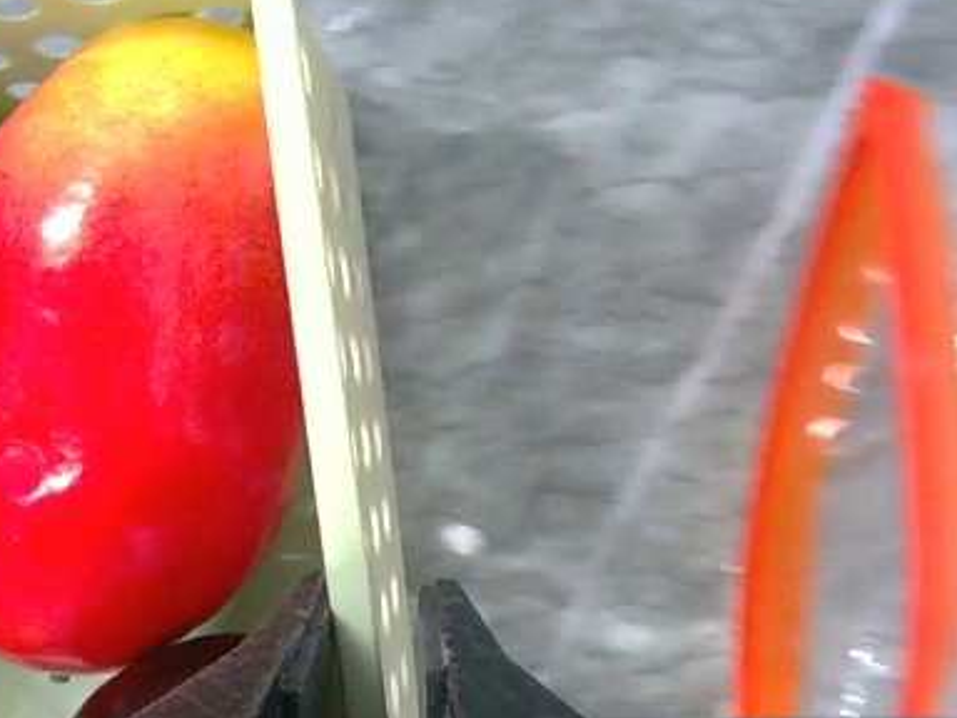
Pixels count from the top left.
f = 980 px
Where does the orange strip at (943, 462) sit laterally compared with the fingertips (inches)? Right by 3.1 inches.
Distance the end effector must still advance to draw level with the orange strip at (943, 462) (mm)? About 9 millimetres.
